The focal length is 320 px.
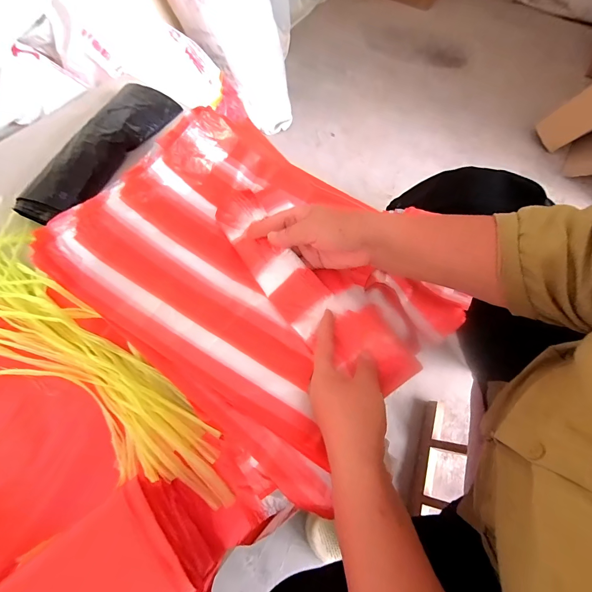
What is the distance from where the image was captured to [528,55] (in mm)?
1565

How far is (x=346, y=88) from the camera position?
1.43 m

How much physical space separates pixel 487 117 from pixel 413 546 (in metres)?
1.71

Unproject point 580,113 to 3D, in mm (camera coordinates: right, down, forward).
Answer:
(1015, -645, 1116)

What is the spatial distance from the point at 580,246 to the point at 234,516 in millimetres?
438

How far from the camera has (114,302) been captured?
1.225ft

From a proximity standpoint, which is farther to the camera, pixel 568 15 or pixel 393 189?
pixel 568 15

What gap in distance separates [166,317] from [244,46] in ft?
3.69

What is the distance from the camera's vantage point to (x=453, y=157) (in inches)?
50.17

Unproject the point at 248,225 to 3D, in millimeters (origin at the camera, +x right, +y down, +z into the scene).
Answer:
(-60, -89, 414)

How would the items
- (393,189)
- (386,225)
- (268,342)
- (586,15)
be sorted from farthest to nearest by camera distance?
1. (586,15)
2. (393,189)
3. (268,342)
4. (386,225)

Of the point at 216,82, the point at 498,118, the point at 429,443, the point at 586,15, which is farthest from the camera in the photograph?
the point at 586,15

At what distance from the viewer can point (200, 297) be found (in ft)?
1.30

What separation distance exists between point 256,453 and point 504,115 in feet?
5.78

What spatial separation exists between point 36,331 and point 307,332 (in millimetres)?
350

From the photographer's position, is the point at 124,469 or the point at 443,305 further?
the point at 443,305

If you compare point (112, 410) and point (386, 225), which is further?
point (112, 410)

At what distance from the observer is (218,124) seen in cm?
46.2

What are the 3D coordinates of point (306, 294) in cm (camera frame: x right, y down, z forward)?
(1.4, 0.0, 38.0)

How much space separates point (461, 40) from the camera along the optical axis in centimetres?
160.1

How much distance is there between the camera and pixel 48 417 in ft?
1.35

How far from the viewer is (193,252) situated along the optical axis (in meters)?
0.42

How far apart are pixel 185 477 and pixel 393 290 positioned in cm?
33.3
